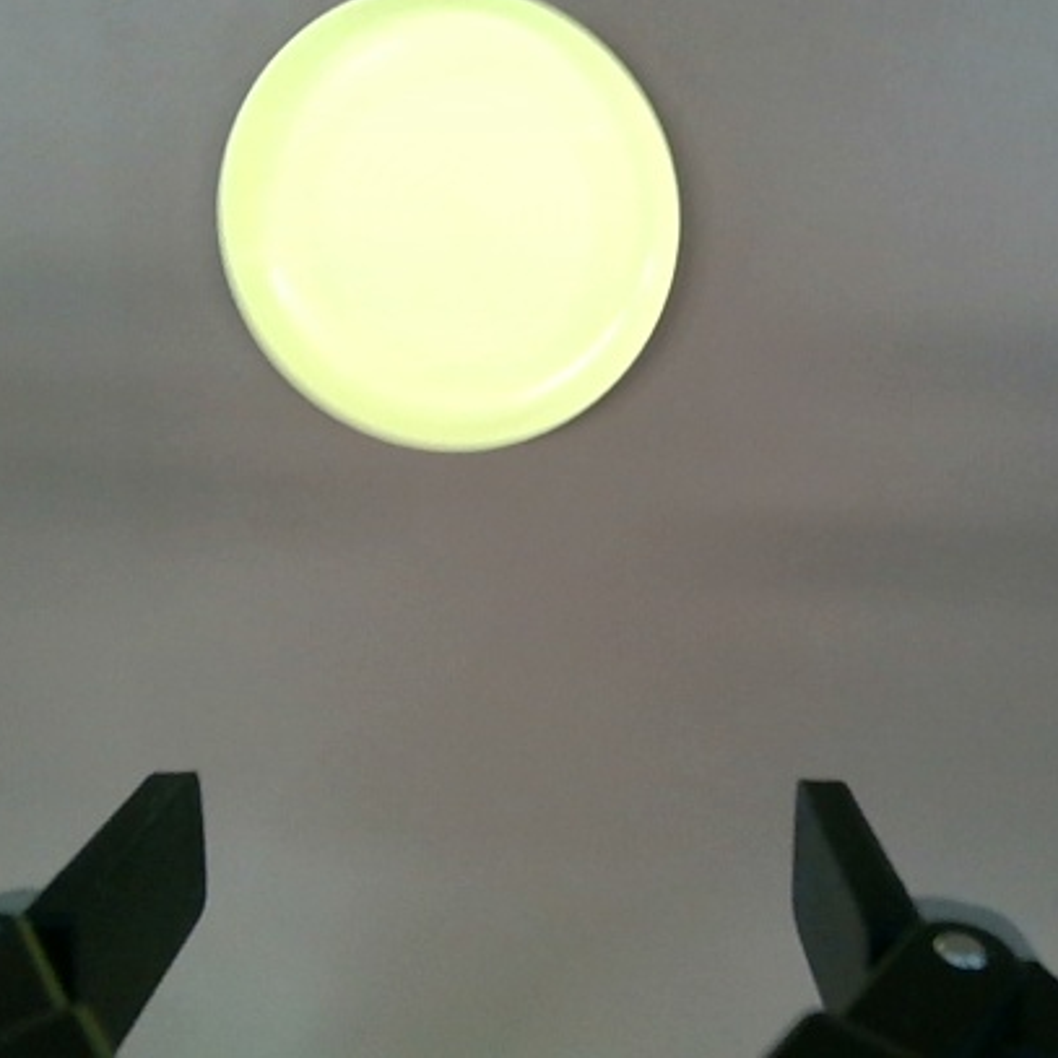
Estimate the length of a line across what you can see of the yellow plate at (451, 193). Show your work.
Physical size ≈ 18.4 cm
Opposite edges: (219, 215), (677, 215)
Apparent size = 677 − 219 = 458 px
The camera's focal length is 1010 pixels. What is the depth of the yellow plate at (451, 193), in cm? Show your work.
Depth = focal length × physical size ÷ apparent size = 1010 × 18.4 ÷ 458 = 40.6 cm
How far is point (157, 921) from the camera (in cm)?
13.4
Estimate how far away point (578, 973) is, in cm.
52.2
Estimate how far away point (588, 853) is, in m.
0.50
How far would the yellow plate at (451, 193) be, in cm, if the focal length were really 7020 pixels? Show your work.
Depth = focal length × physical size ÷ apparent size = 7020 × 18.4 ÷ 458 = 282.0 cm
